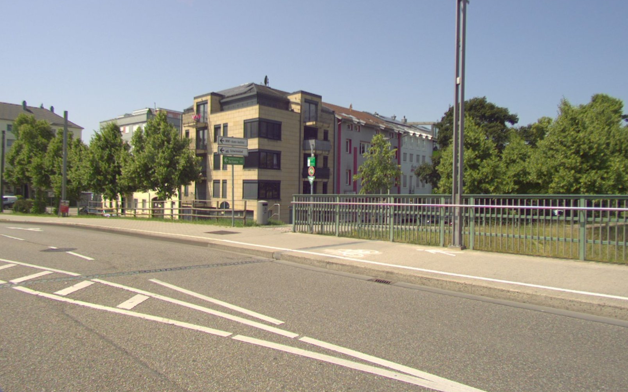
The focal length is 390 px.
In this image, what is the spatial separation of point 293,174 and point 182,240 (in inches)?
1008

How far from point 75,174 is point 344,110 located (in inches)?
1315

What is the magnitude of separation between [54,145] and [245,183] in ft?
71.9

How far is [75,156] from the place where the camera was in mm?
34279

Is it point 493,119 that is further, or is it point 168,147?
point 493,119

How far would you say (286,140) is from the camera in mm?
36527

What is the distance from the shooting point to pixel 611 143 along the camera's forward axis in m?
30.0

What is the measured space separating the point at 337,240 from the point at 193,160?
16.7 metres

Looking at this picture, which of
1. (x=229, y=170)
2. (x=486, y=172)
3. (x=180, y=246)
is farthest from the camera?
(x=229, y=170)

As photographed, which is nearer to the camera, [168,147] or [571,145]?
[168,147]

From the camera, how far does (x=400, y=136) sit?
5228 cm

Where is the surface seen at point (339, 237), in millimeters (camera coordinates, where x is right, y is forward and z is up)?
(770, 12149, -1250)

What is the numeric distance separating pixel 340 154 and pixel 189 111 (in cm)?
1713

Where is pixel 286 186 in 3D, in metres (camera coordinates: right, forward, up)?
(-2.61, 36.66, 0.85)

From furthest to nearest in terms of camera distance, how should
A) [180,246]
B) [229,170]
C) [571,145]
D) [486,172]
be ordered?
[229,170], [486,172], [571,145], [180,246]

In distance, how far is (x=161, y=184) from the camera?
76.2 ft

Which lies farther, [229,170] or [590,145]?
[229,170]

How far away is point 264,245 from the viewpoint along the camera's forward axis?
10420 mm

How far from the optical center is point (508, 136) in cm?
4121

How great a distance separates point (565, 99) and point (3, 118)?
88.8 m

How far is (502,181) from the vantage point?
1148 inches

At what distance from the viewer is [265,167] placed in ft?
114

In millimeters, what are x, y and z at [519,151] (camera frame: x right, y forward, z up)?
(17754, 35146, 3826)
